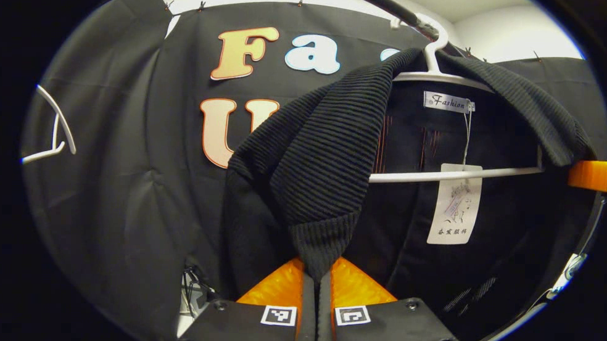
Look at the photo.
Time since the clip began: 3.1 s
How far into the scene is the black ribbed knit garment located at <317, 160>, counting from the camera, in cm? Answer in JSON.
Answer:
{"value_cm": 11.1}
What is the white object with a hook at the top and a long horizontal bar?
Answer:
A clothes hanger
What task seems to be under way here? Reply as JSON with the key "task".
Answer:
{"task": "handling a garment on a hanger"}
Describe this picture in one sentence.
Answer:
A gripper with orange fingers holds part of a dark garment with a ribbed collar that is on a white hanger, in front of a black fabric backdrop with colorful letters.
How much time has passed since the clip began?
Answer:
3.1 seconds have passed since the clip began.
